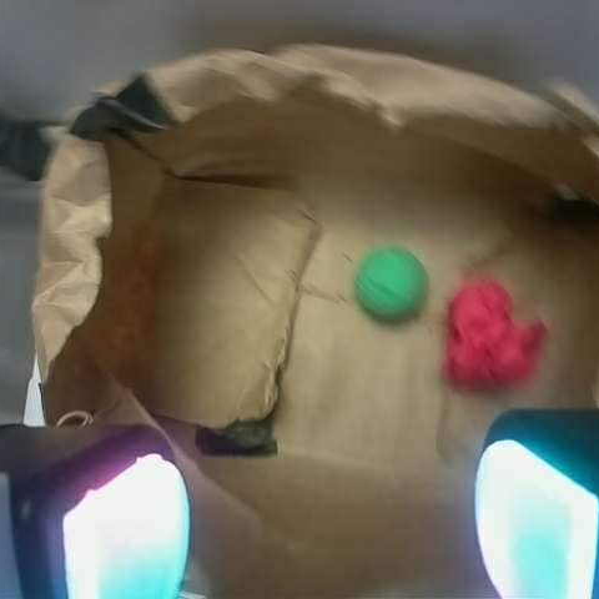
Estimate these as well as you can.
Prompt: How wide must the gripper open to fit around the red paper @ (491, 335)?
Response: Something like 4.7 centimeters.

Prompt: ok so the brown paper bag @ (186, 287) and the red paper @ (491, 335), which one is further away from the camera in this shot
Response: The brown paper bag is deeper.

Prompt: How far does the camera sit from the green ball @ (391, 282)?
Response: 22.6 centimeters or so.

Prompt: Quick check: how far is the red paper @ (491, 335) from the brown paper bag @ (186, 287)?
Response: 18.7 centimeters or so.

